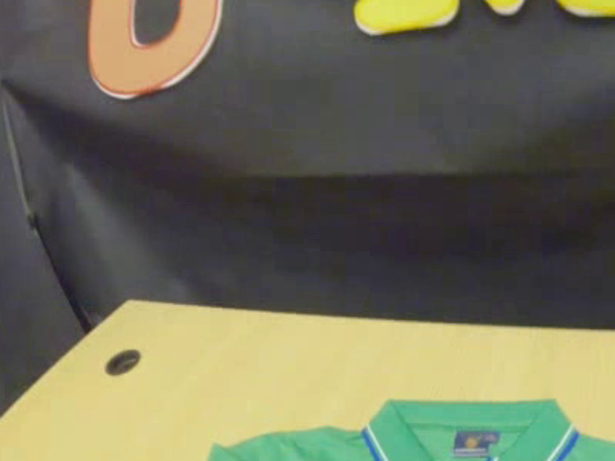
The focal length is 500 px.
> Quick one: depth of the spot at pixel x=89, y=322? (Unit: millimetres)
Approximately 964 mm.
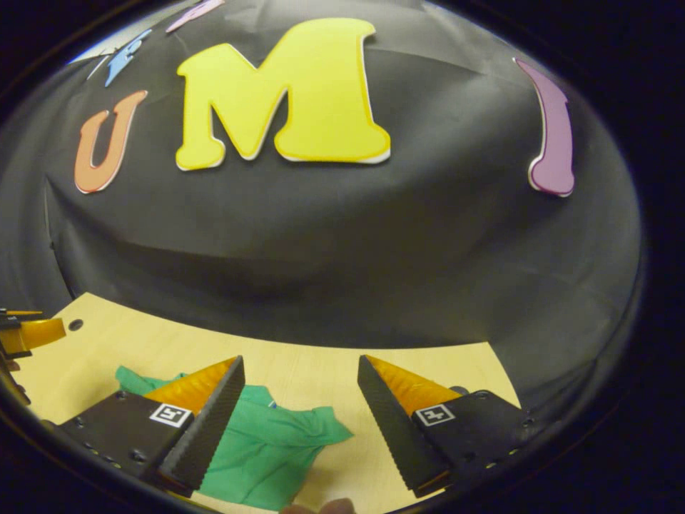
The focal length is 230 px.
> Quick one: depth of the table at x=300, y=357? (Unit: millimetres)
Approximately 353 mm.
